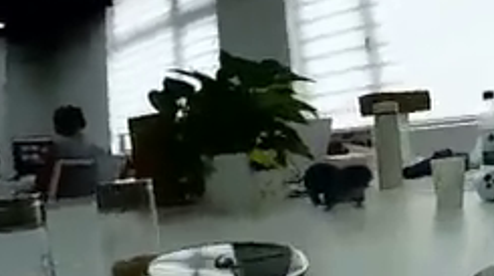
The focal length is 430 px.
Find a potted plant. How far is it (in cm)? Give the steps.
Position in the image: (232, 121)
Edge pixels: (165, 156), (309, 104)
Apparent span = sqrt((309 - 165)^2 + (156 - 104)^2) = 153 px
Actual span ≈ 37.1 cm
Depth = focal length * actual span / apparent span = 430 * 37.1 / 153 = 104.3 cm
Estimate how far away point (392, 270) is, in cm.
40.7
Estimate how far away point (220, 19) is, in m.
3.201
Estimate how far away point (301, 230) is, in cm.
66.6
